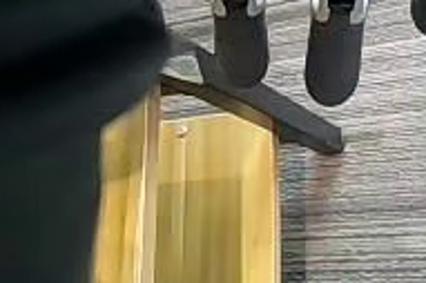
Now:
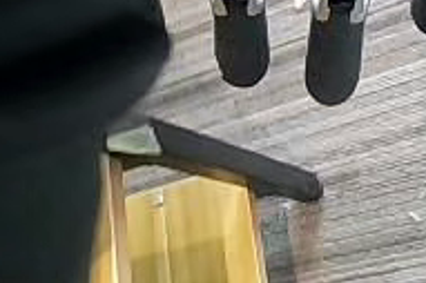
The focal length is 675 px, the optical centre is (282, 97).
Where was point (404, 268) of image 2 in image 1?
[415, 234]
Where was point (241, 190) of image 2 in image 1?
[267, 133]
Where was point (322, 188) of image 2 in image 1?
[344, 143]
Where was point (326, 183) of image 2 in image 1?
[349, 139]
